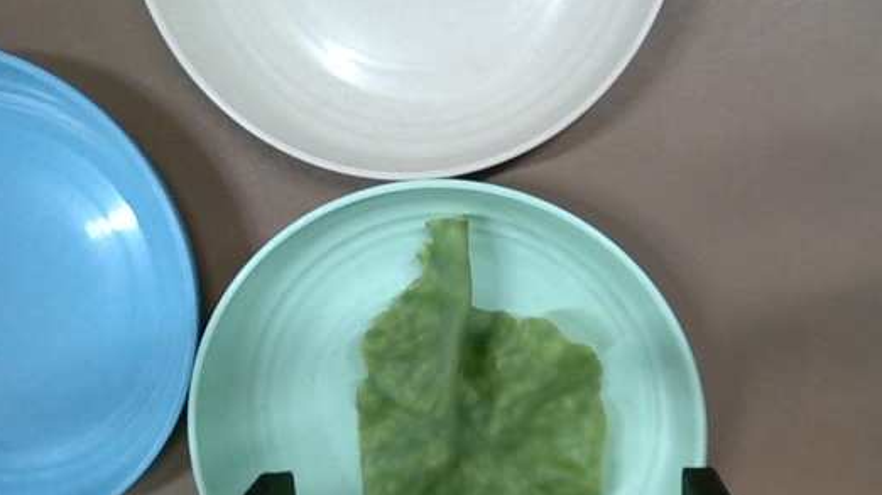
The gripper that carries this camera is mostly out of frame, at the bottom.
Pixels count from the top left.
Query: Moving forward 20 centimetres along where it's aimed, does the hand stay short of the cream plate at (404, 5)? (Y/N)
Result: N
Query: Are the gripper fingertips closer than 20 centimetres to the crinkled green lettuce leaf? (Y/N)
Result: Y
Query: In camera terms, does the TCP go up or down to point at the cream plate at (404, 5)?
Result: Up
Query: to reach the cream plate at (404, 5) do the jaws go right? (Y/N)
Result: N
